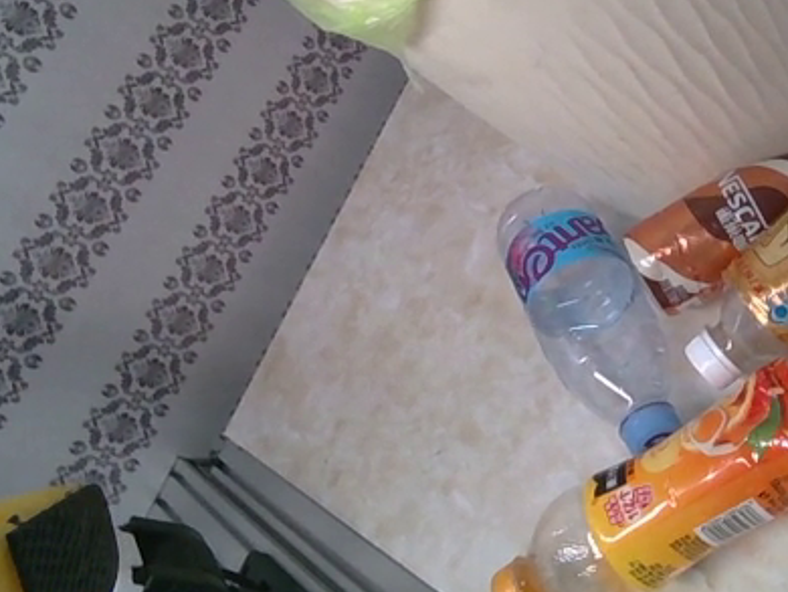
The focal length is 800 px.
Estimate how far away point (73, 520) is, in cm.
8.6
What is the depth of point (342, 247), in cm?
81.1
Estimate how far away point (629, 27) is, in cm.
38.1
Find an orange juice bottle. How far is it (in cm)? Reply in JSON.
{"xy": [782, 447], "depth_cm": 34.5}
